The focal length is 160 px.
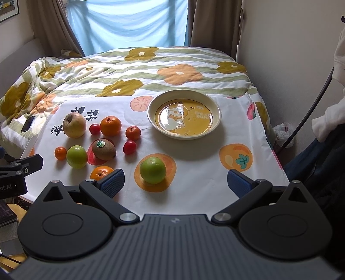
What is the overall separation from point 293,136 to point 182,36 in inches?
58.13

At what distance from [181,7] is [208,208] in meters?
1.71

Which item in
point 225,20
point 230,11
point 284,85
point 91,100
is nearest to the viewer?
point 91,100

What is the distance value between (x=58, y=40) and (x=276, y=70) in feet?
7.04

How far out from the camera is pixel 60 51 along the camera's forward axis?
136.1 cm

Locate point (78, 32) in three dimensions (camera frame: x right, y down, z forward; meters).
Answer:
(-1.084, -1.132, 1.293)

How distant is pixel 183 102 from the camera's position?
0.49m

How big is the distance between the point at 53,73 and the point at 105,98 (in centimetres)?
100.8

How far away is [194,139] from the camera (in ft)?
1.33

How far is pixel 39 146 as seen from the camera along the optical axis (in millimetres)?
373

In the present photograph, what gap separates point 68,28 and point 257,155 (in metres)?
1.97

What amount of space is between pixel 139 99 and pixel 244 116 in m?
0.34

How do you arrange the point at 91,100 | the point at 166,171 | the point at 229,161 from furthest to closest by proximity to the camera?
the point at 91,100 → the point at 229,161 → the point at 166,171

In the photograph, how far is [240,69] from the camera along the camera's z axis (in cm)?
102.7

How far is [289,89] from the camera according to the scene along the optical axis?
75.9 cm

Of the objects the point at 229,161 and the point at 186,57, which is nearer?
the point at 229,161

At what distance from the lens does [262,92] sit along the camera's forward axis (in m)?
1.07

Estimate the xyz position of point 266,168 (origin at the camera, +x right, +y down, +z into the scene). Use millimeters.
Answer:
(201, 77, 303)

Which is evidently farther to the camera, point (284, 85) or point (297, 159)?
point (284, 85)

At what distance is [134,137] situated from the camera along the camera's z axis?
388 mm

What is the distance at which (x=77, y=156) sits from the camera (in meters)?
0.31

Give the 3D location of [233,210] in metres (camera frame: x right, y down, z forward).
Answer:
(0.026, 0.034, 0.062)

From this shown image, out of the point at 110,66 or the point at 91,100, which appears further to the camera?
the point at 110,66
